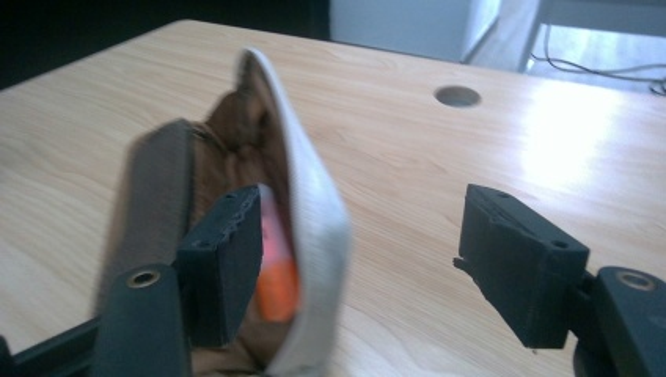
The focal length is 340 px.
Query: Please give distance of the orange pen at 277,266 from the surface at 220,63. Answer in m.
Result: 0.382
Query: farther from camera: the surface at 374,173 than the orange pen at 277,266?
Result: yes
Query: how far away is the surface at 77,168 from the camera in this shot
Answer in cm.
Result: 32.8
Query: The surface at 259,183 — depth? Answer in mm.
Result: 285
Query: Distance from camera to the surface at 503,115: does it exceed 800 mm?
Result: no
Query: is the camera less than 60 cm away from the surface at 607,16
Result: no
